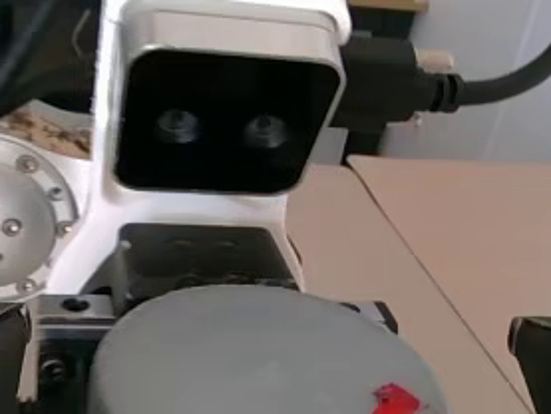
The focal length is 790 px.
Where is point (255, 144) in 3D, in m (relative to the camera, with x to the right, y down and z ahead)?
(-0.004, -0.012, 0.152)

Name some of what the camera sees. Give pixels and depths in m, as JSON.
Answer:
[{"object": "lid", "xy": [265, 397], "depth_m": 0.088}]

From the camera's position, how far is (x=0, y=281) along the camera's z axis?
0.789ft

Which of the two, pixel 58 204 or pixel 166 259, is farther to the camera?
pixel 58 204

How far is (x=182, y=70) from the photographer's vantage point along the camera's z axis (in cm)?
13.5

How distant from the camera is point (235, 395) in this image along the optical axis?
0.087 metres

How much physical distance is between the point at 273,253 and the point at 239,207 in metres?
0.014

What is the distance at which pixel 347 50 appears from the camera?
164mm

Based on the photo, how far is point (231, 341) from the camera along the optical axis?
98 mm

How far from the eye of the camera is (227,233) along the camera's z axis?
166 mm

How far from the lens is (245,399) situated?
87 mm

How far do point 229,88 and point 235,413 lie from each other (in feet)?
0.230

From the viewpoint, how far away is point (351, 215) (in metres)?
0.647

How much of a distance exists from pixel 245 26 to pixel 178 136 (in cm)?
2.3

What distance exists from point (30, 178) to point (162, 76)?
0.355 feet

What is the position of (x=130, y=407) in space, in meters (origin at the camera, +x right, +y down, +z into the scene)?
(-0.016, 0.022, 0.085)

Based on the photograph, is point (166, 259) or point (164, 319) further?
point (166, 259)

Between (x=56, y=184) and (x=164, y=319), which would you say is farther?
(x=56, y=184)
